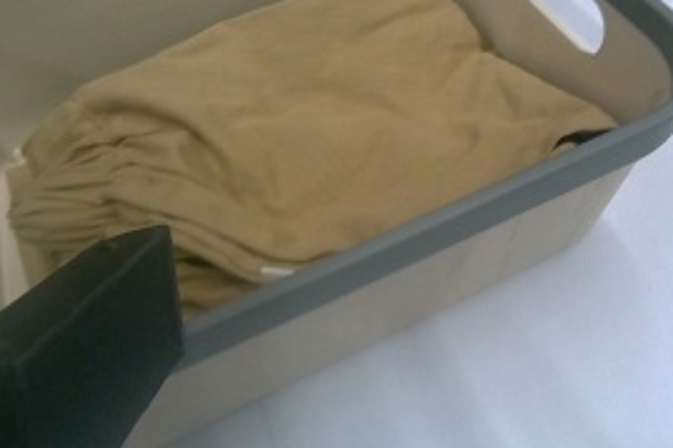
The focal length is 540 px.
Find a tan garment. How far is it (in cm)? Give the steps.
Position in the image: (333, 113)
Edges: (39, 247), (483, 45)
Span in pixels = sqrt((483 - 39)**2 + (247 - 45)**2) = 488 px
Actual span ~ 20.5 cm
Distance = focal length * actual span / span in pixels = 540 * 20.5 / 488 = 22.7 cm
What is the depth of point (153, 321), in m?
0.080
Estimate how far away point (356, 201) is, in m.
0.222
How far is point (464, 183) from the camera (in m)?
0.214
